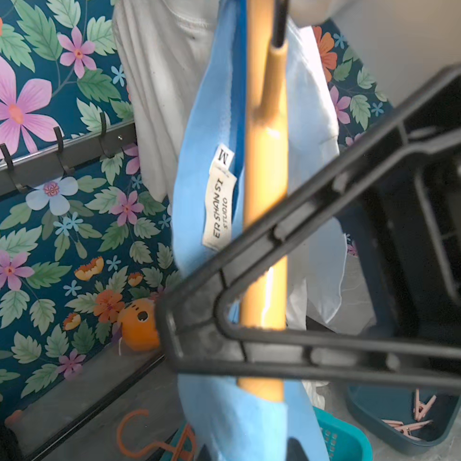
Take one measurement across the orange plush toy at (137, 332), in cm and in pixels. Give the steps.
Physical size ≈ 10.1 cm
Opposite edges: (133, 301), (140, 351)
Apparent size = sqrt((140 - 133)^2 + (351 - 301)^2) = 50 px
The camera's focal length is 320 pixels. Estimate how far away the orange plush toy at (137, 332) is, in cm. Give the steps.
Distance from the camera = focal length * physical size / apparent size = 320 * 10.1 / 50 = 64.6 cm
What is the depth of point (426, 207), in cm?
6.9
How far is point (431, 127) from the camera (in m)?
0.067
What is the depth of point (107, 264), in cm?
67.6
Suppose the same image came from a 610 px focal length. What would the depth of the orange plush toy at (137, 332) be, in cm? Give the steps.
Distance from the camera = focal length * physical size / apparent size = 610 * 10.1 / 50 = 123.2 cm
